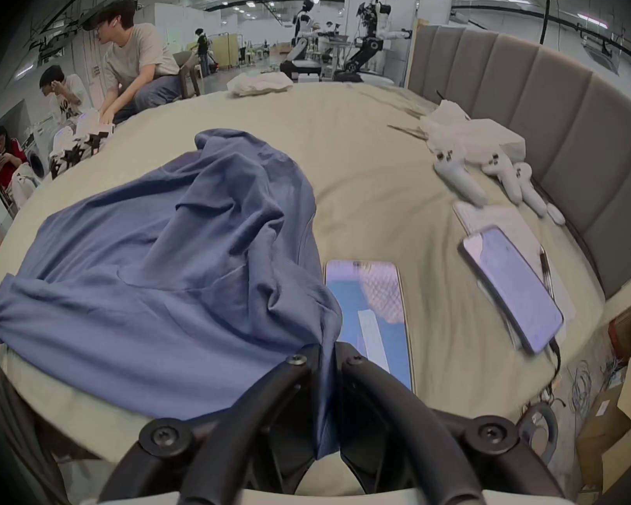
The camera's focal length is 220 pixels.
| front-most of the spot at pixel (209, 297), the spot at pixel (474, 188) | the spot at pixel (209, 297) |
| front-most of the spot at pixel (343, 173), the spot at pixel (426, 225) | the spot at pixel (426, 225) |
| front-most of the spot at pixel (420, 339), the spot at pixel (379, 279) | the spot at pixel (420, 339) |
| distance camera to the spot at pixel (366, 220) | 246 mm |
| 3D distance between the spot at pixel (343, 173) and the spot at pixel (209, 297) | 243 mm |
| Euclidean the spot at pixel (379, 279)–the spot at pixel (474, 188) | 231 mm |
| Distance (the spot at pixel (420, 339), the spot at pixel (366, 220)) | 141 mm |
